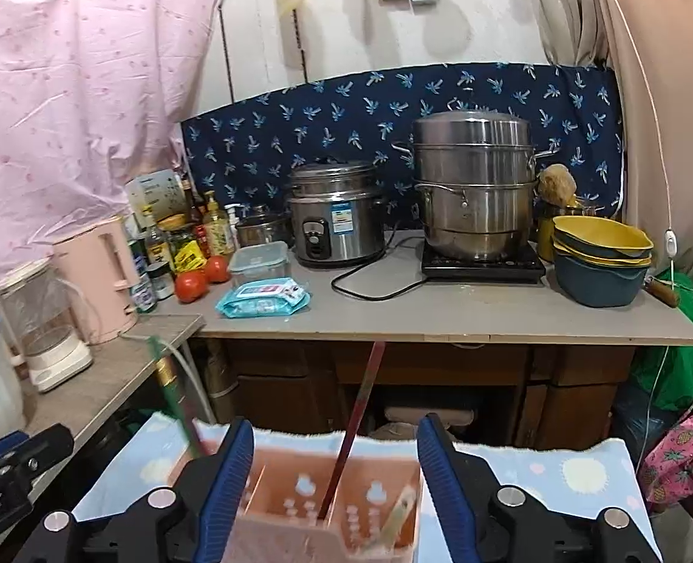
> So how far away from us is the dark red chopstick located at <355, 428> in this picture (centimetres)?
24.4 cm
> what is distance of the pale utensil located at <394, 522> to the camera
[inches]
10.0 in
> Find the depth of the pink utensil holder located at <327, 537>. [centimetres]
19.7 cm
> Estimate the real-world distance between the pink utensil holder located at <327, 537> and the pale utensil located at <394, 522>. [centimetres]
8.3 cm
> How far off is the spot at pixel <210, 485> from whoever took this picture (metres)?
0.076 m
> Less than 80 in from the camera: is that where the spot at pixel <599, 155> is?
Yes
